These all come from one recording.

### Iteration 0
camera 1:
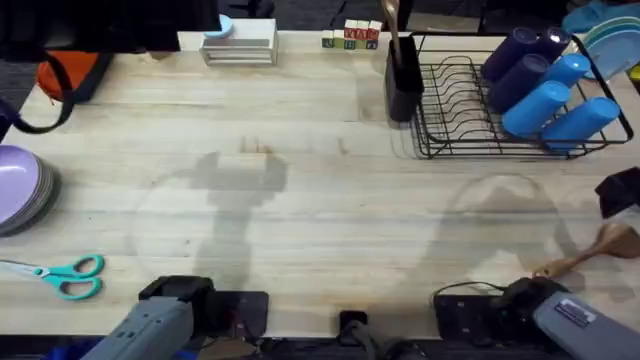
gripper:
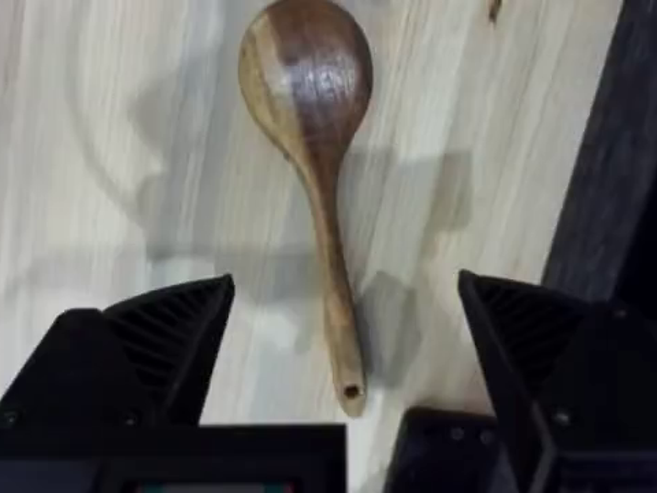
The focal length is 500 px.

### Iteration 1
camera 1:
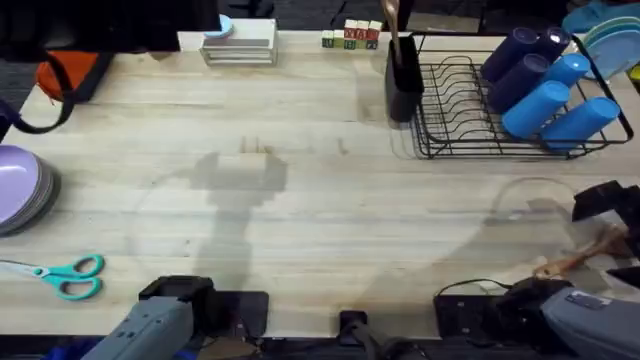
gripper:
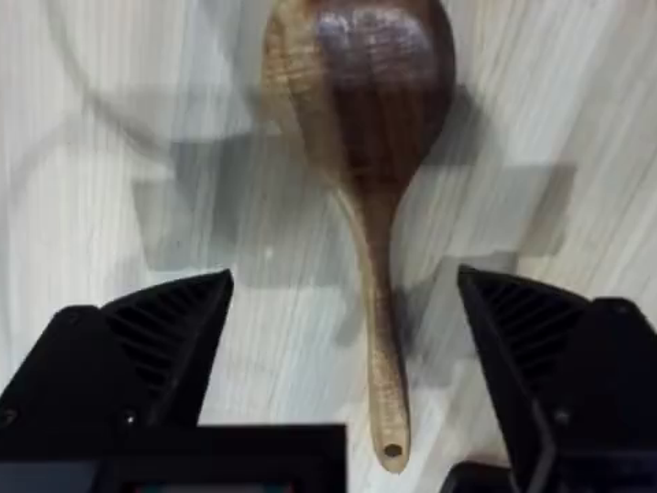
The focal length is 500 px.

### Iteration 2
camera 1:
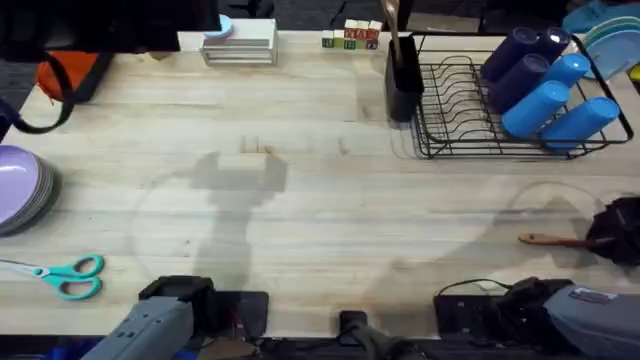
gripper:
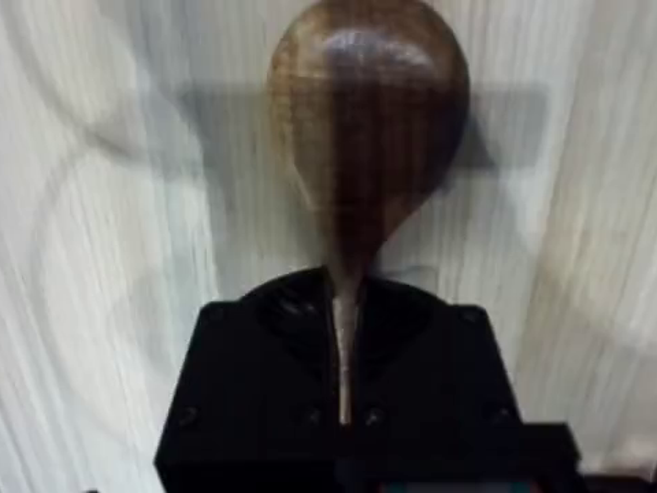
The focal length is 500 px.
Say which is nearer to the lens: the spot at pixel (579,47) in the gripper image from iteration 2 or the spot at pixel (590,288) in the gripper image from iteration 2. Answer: the spot at pixel (579,47) in the gripper image from iteration 2
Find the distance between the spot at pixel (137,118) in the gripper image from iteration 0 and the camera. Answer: 263 mm
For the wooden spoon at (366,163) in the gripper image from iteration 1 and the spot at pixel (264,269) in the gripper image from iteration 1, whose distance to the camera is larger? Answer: the spot at pixel (264,269) in the gripper image from iteration 1
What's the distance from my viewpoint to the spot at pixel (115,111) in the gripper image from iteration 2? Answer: 179 mm
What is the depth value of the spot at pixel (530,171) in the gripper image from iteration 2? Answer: 187 mm
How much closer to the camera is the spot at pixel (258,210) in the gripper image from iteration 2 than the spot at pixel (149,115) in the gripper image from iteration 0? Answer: 68 mm
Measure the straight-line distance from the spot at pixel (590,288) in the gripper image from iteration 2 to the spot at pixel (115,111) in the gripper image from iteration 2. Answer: 200 mm
